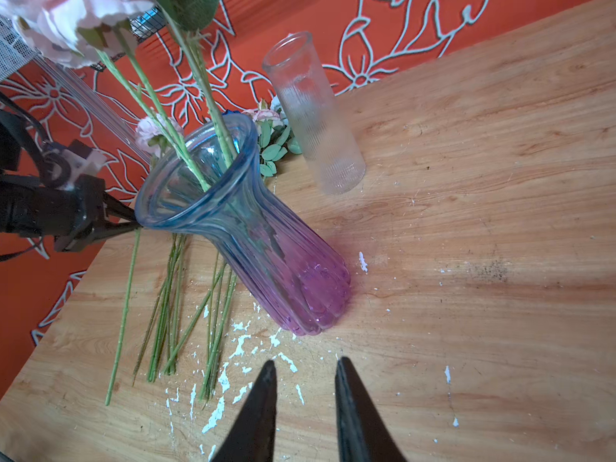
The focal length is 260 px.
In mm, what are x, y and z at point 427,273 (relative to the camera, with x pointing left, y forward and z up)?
(-133, 291, -44)

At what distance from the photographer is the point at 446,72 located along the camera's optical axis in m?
0.463

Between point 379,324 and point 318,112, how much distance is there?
9.84 inches

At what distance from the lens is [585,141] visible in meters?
0.291

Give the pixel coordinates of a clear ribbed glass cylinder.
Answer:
[314,116]

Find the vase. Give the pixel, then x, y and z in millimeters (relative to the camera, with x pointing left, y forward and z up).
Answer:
(266, 247), at (34, 212, -12)

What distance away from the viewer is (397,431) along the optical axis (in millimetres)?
231

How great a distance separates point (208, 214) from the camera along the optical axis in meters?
0.155

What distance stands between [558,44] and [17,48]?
3.300 feet

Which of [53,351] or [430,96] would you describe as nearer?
[430,96]

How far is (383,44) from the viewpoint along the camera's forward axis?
52.1cm

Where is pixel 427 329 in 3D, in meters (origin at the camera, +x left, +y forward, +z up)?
(-0.120, 0.263, -0.092)

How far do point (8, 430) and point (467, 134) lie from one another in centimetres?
88.9

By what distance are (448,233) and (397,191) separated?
0.094m

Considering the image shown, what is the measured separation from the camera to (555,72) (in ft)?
1.175

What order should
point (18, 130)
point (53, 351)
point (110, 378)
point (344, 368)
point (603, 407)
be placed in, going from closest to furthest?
1. point (344, 368)
2. point (603, 407)
3. point (18, 130)
4. point (110, 378)
5. point (53, 351)

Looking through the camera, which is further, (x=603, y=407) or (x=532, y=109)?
(x=532, y=109)

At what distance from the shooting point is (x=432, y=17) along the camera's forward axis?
472mm

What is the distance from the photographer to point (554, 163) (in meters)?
0.293
